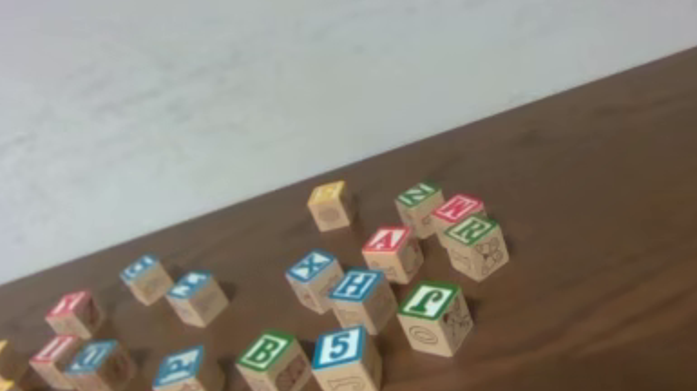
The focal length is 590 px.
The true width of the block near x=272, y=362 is 4.0 cm.
